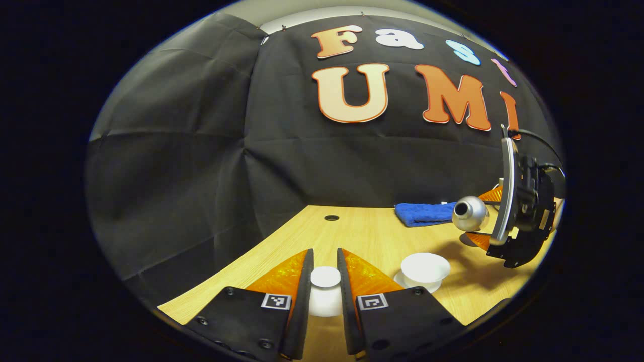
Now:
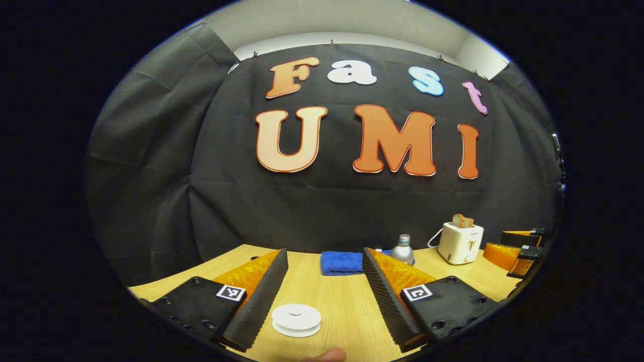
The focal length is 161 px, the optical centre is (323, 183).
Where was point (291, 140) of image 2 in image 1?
[356, 93]
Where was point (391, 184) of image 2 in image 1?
[457, 135]
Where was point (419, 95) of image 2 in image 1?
[463, 63]
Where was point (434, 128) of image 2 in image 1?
[483, 91]
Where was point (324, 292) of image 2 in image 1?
[418, 243]
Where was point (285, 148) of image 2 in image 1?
[352, 100]
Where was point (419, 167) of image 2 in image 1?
[478, 121]
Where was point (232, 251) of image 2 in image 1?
[302, 213]
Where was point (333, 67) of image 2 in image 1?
[378, 34]
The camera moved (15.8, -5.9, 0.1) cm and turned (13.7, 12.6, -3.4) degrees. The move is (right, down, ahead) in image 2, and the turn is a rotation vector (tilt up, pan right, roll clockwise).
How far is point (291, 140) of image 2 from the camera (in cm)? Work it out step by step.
Match in image 1: (356, 93)
Lens distortion: too large to triangulate
Depth by eye ≈ 63.6 cm
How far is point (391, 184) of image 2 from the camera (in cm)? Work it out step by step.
Match in image 1: (457, 135)
Lens distortion: too large to triangulate
Depth by eye ≈ 59.0 cm
